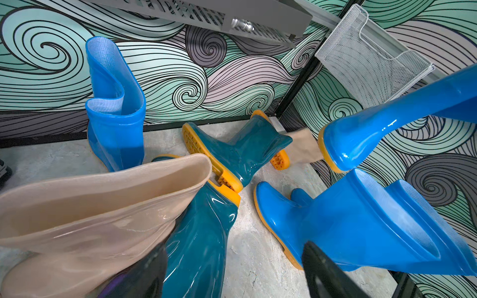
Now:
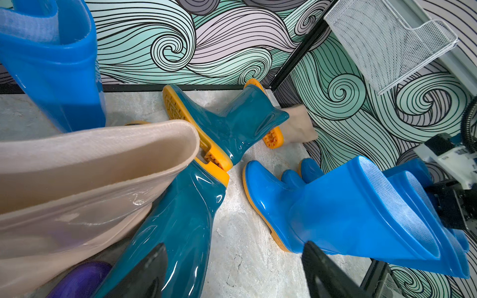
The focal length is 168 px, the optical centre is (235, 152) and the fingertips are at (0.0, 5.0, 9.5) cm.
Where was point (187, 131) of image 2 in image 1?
[204, 160]
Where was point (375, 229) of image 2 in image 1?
[375, 235]
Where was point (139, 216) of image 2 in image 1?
[166, 232]
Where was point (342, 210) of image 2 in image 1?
[347, 220]
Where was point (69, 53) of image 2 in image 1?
[130, 119]
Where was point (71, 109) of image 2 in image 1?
[125, 150]
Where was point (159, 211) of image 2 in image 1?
[181, 228]
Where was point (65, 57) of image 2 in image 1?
[126, 121]
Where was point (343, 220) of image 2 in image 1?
[347, 230]
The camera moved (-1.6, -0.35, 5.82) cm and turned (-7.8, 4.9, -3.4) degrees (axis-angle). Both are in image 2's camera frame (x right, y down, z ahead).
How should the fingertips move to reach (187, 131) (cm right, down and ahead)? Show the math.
Same point in image 1: (204, 160)
Lens distortion: small
Corrected for the turn = (204, 160) rotated by (7.8, -4.9, 3.4) degrees = (189, 135)
Shift in y = 135 - 131 = 4 px, too small to triangulate
Depth ~ 14.0 cm
Right of the camera = (x - centre x) * depth / focal length = (187 - 235) * 14.0 / 168 = -4.0 cm
Down from the camera = (y - centre y) * depth / focal length = (131 - 152) * 14.0 / 168 = -1.8 cm
Offset = (right, down, depth) - fingertips = (-4.0, -1.8, 14.0) - (0.0, 5.0, 9.5) = (-4.0, -6.8, 4.5) cm
Between the fingers? no
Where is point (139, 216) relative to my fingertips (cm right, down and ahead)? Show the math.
Same point in image 1: (166, 232)
Lens distortion: small, but non-square pixels can throw off triangulation
Depth ~ 26.5 cm
Right of the camera ~ -15.2 cm
Down from the camera ~ 9.6 cm
Offset = (right, down, depth) - fingertips = (-15.2, 9.6, 26.5) - (0.0, 5.0, 9.5) = (-15.2, 4.6, 17.0) cm
Between the fingers? no
